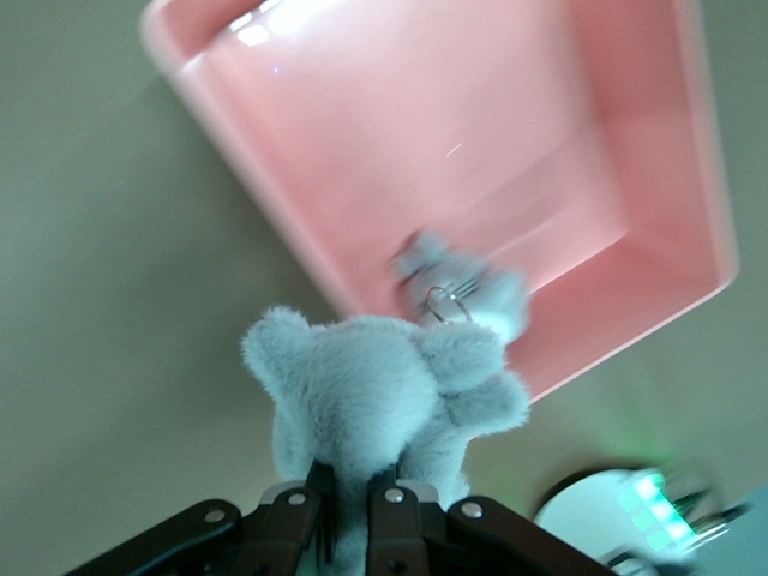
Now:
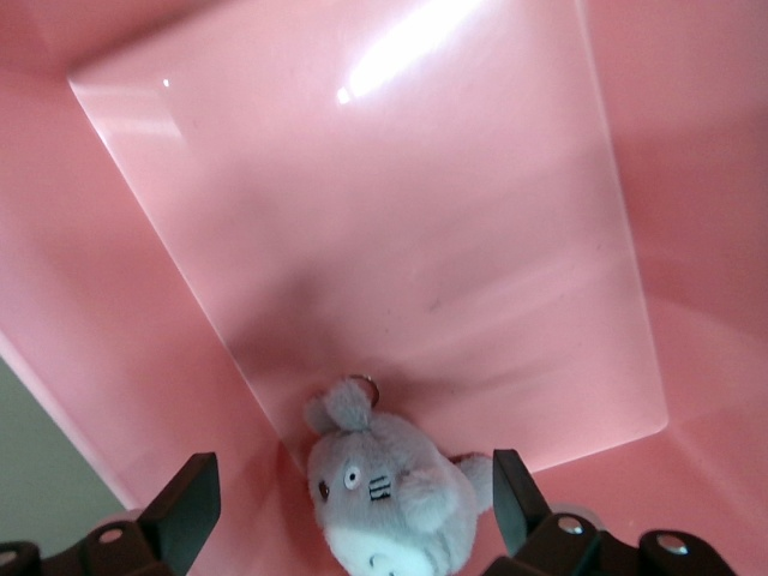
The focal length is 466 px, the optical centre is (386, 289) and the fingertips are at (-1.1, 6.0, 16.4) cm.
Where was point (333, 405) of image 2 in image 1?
[420, 250]
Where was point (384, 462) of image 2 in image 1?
[467, 272]
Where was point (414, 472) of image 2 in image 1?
[488, 272]
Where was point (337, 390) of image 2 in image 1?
[421, 239]
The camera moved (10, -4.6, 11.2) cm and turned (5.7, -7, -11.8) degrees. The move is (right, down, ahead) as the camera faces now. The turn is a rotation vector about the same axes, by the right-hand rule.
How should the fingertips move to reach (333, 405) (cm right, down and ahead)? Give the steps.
In image 1: (420, 250)
Lens distortion: small
Corrected for the turn = (420, 250) rotated by (-5.7, 7, 11.8) degrees = (480, 310)
Parallax in x = 480 − 333 = 147 px
Pixels from centre = 480 − 386 = 94 px
Depth = (focal length × move right − pixels from centre × move ahead) / parallax = (466 × 10 − 94 × 11.2) / 147 = (4660 − 1052.8) / 147 = 3607.2 / 147 = 24.5 cm
Right of the camera = (x − centre x) × depth / focal length = (333 − 386) × 24.5 / 466 = -2.8 cm
Down from the camera = (y − centre y) × depth / focal length = (405 − 289) × 24.5 / 466 = 6.1 cm
From the fingertips = (right, down, depth) − fingertips = (-2.8, 6.1, 24.5) − (-1.1, 6.0, 16.4) = (-1.7, 0.1, 8.1) cm
Would closing now pinch that exact spot? no
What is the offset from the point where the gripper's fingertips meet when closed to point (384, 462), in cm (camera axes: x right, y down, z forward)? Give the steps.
In image 1: (467, 272)
Lens distortion: small
Corrected for the turn = (467, 272) rotated by (-5.7, 7, 11.8) degrees = (524, 342)
Parallax in x = 524 − 384 = 140 px
Pixels from centre = 524 − 386 = 138 px
Depth = (focal length × move right − pixels from centre × move ahead) / parallax = (466 × 10 − 138 × 11.2) / 140 = (4660 − 1545.6) / 140 = 3114.4 / 140 = 22.2 cm
Right of the camera = (x − centre x) × depth / focal length = (384 − 386) × 22.2 / 466 = -0.1 cm
Down from the camera = (y − centre y) × depth / focal length = (462 − 289) × 22.2 / 466 = 8.2 cm
From the fingertips = (right, down, depth) − fingertips = (-0.1, 8.2, 22.2) − (-1.1, 6.0, 16.4) = (1.0, 2.2, 5.8) cm
Would closing now pinch that exact spot? no
